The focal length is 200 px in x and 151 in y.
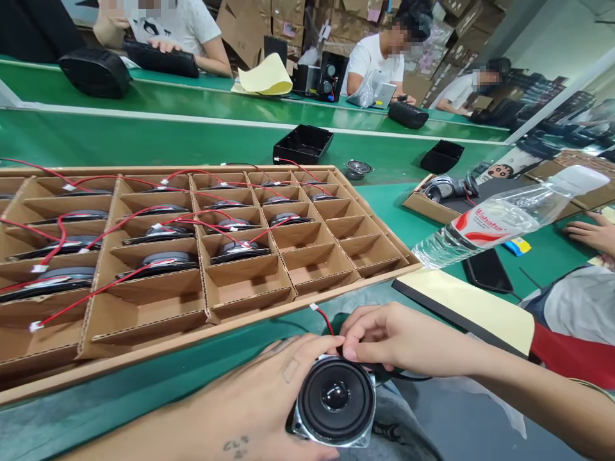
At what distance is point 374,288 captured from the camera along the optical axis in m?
0.280

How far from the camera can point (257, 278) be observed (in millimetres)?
263

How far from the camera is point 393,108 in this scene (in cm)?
110.1

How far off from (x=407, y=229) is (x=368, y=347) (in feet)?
1.019

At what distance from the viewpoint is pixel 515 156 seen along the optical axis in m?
0.453

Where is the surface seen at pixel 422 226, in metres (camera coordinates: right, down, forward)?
(0.249, -0.013, 0.406)

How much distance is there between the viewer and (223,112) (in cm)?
135.6

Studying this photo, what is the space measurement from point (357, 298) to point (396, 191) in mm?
380

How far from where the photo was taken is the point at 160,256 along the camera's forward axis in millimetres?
227

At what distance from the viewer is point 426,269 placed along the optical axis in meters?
0.318

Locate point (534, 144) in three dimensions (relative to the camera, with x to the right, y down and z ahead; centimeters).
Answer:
(52.4, -26.3, 41.1)

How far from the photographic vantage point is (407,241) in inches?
15.21

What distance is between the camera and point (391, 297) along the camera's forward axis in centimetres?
27.1

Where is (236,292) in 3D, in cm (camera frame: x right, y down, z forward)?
(-8.4, 9.9, 25.0)

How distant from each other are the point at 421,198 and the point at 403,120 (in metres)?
0.985
